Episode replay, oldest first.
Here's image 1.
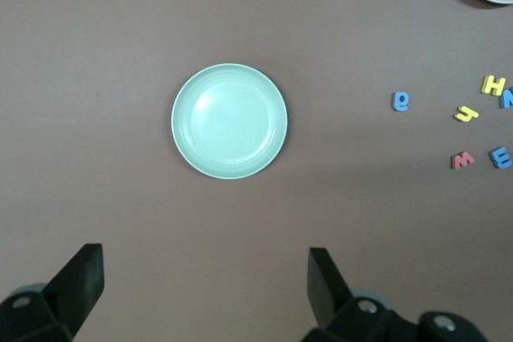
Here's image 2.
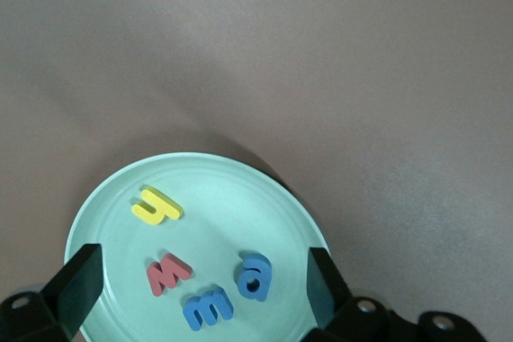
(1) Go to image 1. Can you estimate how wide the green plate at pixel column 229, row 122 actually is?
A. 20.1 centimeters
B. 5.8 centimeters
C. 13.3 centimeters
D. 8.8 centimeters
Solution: A. 20.1 centimeters
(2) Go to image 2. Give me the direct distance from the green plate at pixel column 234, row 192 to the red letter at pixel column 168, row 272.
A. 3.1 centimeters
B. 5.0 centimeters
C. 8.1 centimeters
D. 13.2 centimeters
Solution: C. 8.1 centimeters
